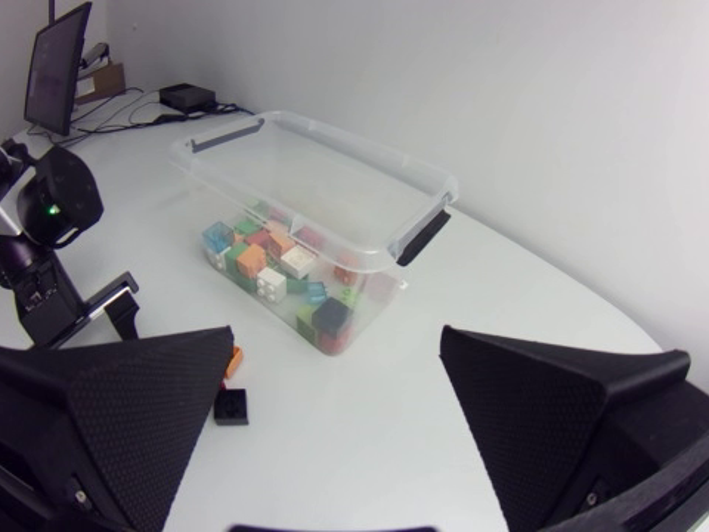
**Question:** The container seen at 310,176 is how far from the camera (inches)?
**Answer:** 17.6 in

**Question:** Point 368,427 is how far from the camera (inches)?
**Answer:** 12.1 in

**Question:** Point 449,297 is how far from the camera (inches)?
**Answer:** 18.2 in

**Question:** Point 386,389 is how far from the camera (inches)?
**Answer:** 13.5 in

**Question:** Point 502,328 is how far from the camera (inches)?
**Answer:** 16.8 in

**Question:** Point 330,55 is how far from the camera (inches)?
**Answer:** 26.3 in

